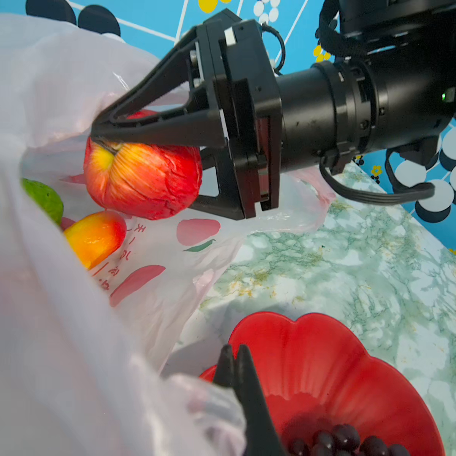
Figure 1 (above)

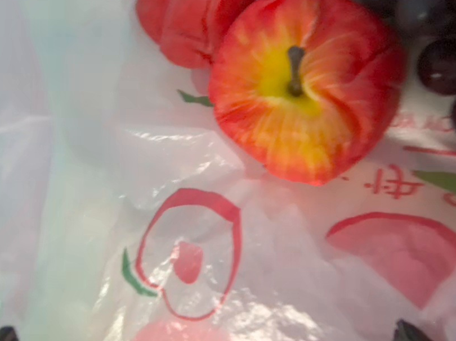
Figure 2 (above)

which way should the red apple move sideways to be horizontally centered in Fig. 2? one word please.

Left.

